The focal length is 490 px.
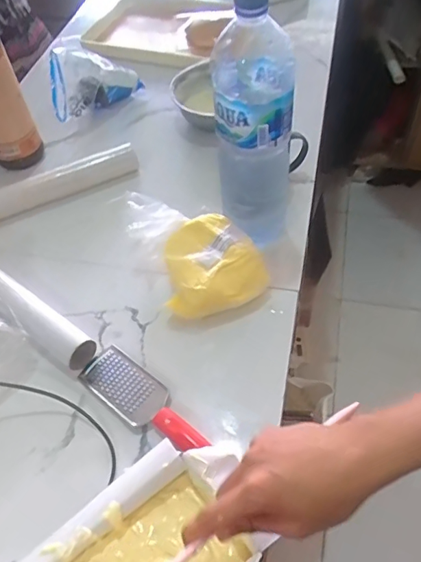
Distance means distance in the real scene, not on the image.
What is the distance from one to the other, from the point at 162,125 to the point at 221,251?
0.343 metres

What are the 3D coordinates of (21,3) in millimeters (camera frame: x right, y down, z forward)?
(-418, -614, 1084)

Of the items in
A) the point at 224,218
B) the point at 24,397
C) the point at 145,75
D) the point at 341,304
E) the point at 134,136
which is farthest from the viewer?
the point at 341,304

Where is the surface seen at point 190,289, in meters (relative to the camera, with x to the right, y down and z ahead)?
(-0.024, 0.010, 0.587)

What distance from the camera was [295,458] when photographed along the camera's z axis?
0.315 metres

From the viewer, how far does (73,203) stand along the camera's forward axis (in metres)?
0.788

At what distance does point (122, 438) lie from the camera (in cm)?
51.9

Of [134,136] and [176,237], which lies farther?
[134,136]

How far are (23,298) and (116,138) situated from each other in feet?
1.354

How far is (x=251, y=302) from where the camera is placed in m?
0.600

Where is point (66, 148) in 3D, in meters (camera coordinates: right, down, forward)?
(-0.247, -0.228, 0.844)

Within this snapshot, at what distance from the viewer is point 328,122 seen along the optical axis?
1.609m

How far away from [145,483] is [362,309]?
1212 millimetres

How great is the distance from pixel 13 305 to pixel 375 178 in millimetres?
1507

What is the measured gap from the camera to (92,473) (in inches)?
19.71

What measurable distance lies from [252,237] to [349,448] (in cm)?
37.5

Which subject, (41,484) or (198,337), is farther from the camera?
(198,337)

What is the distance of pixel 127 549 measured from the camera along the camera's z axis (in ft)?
1.376

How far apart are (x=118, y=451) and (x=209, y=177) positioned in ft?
1.704

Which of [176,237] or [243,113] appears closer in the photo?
[243,113]

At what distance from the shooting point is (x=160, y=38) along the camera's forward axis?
1.081m

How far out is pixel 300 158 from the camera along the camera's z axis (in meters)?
0.728

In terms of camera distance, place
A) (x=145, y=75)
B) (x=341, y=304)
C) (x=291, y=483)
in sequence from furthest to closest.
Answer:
1. (x=341, y=304)
2. (x=145, y=75)
3. (x=291, y=483)
